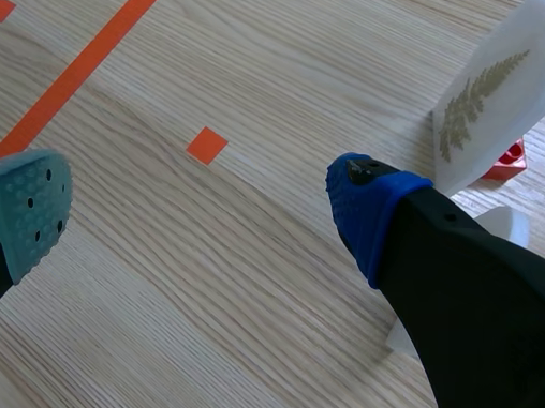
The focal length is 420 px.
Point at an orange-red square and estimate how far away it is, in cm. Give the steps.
Location: (206, 146)
Edges: (196, 157), (216, 134)
Size in pixels = √((216 - 196)² + (157 - 134)²) = 30 px
True size ≈ 2.0 cm
Depth = focal length × true size / size in pixels = 420 × 2.0 / 30 = 28.0 cm
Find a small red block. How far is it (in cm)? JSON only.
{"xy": [512, 164], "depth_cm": 21.6}
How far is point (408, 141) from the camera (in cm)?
24.6
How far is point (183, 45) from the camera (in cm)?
29.6
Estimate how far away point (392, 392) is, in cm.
20.2
